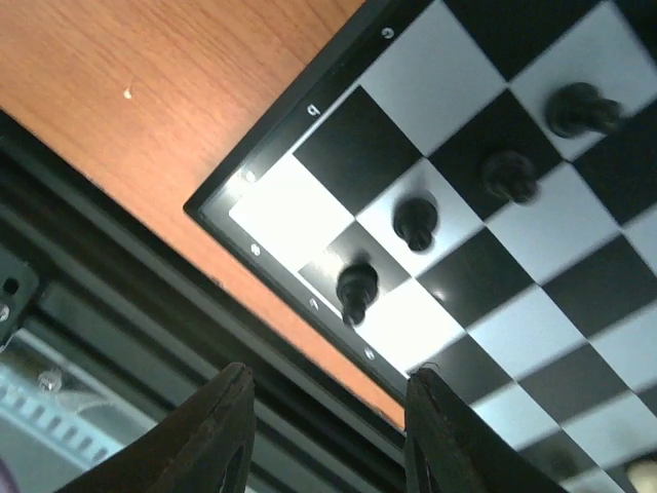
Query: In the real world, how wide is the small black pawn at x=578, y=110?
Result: About 2.2 centimeters.
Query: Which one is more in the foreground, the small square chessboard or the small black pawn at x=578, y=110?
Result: The small black pawn.
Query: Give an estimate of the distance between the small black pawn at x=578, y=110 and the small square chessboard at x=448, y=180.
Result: About 4.1 centimeters.
